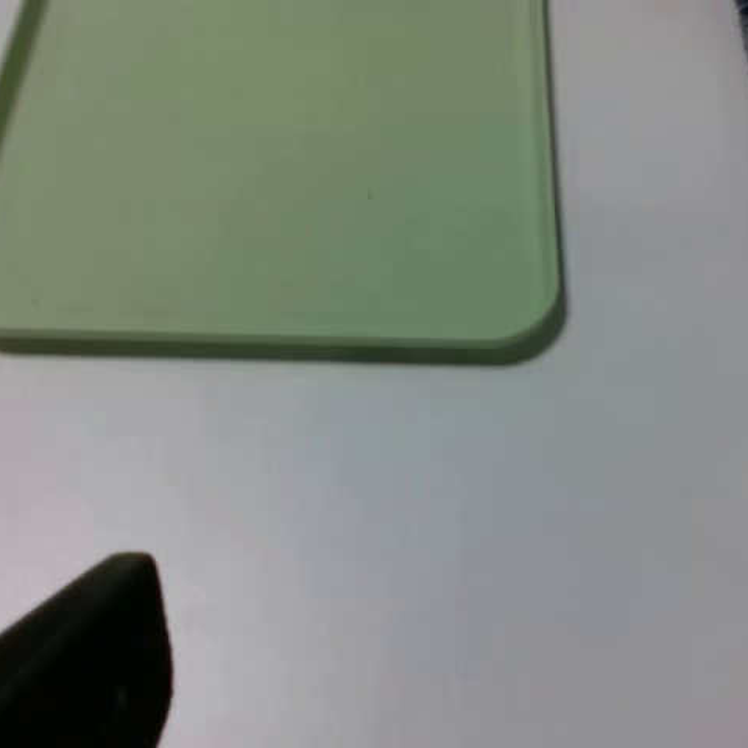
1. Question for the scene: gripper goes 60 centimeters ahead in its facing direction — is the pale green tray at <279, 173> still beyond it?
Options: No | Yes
No
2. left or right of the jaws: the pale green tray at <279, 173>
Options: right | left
left
